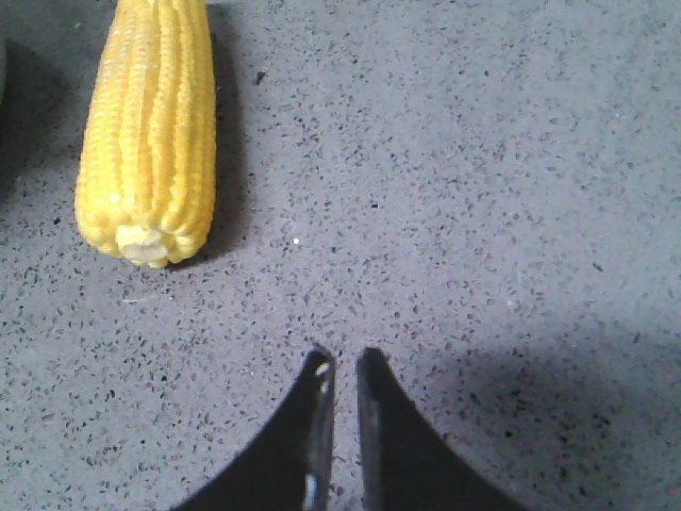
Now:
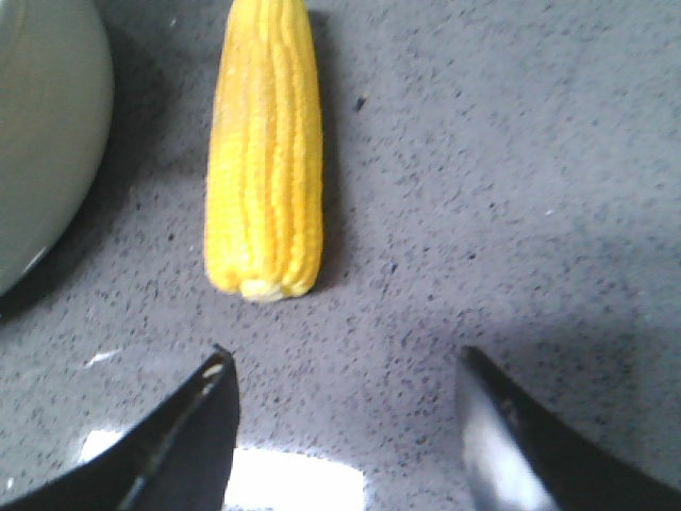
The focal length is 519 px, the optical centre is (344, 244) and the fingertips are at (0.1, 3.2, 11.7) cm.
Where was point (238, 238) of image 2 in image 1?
[109, 178]
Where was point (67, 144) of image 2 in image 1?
out of view
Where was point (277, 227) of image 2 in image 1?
[154, 164]
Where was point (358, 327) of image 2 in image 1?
[256, 288]
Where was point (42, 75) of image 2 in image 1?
out of view
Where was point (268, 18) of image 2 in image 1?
out of view
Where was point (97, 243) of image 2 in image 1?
out of view
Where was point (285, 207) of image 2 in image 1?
[164, 146]
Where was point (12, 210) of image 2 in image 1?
out of view
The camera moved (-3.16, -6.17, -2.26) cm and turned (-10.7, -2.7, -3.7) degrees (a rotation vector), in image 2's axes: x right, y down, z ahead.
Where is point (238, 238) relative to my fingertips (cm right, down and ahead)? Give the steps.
In image 1: (109, 178)
Lens distortion: small
With the camera's turn undone = (109, 178) rotated by (10.7, 2.7, 3.7) degrees = (136, 63)
Shift in y = 63 - 238 = -175 px
Pixels from centre = 63 - 244 = -181 px
Depth = (focal length × move down - pixels from centre × move ahead) / shift = (519 × (-6.17) - (-181) × (-2.26)) / (-175) = (-3202.23 - 409.06) / (-175) = -3611.29 / (-175) = 20.6 cm
Right of the camera = (x - centre x) × depth / focal length = (238 - 344) × 20.6 / 519 = -4.2 cm
Down from the camera = (y - centre y) × depth / focal length = (238 - 244) × 20.6 / 519 = -0.2 cm
Offset = (right, down, depth) - fingertips = (-4.2, -0.2, 20.6) - (0.1, 3.2, 11.7) = (-4.3, -3.4, 8.9) cm
Between the fingers? no
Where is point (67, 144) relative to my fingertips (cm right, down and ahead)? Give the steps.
In image 1: out of view, so can't triangulate
Depth by eye ≈ 24.0 cm
Right of the camera = (x - centre x) × depth / focal length = (67 - 344) × 24.0 / 519 = -12.8 cm
Down from the camera = (y - centre y) × depth / focal length = (144 - 244) × 24.0 / 519 = -4.6 cm
Offset = (right, down, depth) - fingertips = (-12.8, -4.6, 24.0) - (0.1, 3.2, 11.7) = (-12.9, -7.8, 12.3) cm
Between the fingers? no
